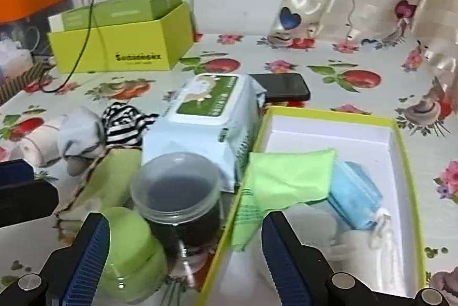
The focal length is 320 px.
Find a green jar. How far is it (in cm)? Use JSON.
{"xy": [133, 273], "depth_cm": 19.9}
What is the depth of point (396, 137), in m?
0.287
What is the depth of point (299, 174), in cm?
26.0
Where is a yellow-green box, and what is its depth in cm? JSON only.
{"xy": [136, 46], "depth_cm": 56.0}
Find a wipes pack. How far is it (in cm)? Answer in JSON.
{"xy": [211, 119], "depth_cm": 30.0}
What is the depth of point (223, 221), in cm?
26.5
